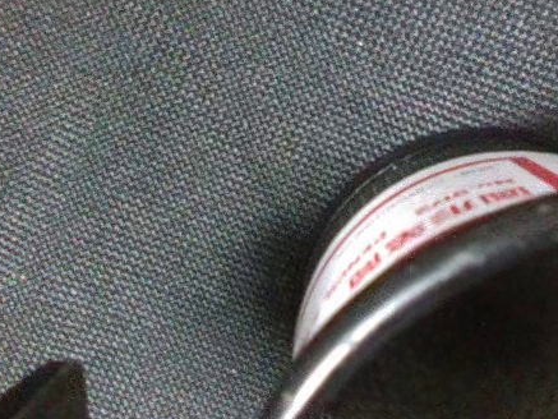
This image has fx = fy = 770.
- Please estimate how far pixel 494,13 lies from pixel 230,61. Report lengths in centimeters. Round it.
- ~5 centimeters
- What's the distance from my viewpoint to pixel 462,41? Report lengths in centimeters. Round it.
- ~16 centimeters
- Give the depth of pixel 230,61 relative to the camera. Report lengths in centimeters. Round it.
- ~16 centimeters
